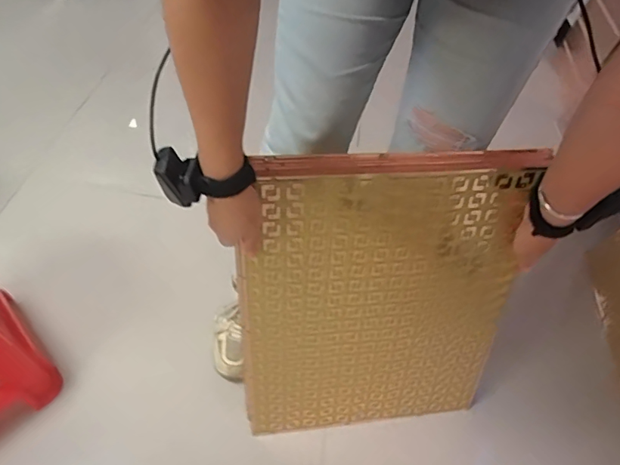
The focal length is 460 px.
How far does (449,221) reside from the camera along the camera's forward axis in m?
0.59

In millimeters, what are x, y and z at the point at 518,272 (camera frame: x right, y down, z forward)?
(299, 57, 662)

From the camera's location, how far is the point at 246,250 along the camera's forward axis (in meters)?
0.57

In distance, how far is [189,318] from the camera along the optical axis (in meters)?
1.02

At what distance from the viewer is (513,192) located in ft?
1.91

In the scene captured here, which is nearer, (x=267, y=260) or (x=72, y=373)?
(x=267, y=260)

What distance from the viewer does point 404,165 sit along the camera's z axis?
0.55m

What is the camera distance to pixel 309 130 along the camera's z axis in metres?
0.58

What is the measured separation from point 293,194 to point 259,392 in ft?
1.21

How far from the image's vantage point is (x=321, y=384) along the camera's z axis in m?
0.74

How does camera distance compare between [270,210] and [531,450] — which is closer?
[270,210]

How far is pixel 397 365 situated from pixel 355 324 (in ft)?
0.43

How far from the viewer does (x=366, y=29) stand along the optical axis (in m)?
0.55

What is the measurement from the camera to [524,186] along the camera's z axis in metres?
0.58

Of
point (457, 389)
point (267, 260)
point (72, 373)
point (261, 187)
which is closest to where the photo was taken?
point (261, 187)

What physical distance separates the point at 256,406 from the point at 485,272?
0.42 meters

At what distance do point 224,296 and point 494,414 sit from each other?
80.0 cm

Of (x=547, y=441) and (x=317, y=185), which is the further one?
(x=547, y=441)

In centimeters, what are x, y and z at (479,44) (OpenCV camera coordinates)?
(18.9, -20.9, 51.3)

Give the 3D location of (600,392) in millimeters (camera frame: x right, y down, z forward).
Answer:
(719, 396, 1142)

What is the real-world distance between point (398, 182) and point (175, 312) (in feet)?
2.19

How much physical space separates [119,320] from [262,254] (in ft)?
1.84

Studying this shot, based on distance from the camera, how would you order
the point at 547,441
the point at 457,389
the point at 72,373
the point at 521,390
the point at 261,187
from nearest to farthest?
1. the point at 261,187
2. the point at 457,389
3. the point at 72,373
4. the point at 547,441
5. the point at 521,390
